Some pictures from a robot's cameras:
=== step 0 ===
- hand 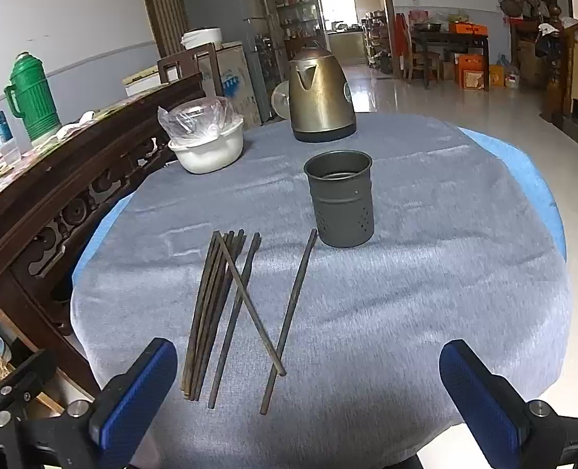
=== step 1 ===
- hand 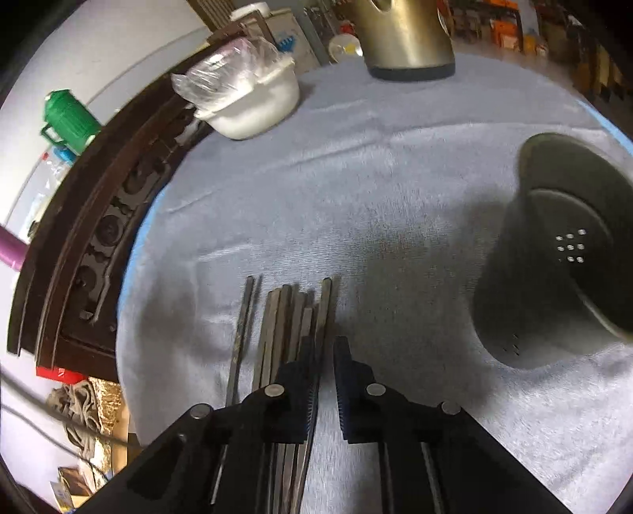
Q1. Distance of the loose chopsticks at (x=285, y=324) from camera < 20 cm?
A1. Yes

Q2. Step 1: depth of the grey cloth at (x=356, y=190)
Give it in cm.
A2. 19.8

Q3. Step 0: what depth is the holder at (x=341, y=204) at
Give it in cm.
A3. 35.5

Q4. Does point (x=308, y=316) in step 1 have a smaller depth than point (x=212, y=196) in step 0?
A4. Yes

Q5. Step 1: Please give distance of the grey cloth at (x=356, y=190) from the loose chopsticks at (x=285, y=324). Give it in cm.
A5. 12.6

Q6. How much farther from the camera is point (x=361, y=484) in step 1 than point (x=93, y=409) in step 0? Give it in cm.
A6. 4.2

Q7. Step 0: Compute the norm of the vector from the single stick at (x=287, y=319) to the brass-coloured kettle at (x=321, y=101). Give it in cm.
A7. 50.8

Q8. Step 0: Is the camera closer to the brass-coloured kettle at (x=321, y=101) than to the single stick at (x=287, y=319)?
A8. No

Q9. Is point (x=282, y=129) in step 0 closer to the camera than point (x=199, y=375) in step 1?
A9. No

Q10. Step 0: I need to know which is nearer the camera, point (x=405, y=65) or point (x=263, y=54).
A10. point (x=263, y=54)

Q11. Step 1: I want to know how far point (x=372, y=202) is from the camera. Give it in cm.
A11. 18.7

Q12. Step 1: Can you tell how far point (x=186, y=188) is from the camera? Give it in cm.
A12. 33.6

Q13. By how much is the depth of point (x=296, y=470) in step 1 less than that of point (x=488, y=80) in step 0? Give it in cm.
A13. 299.2

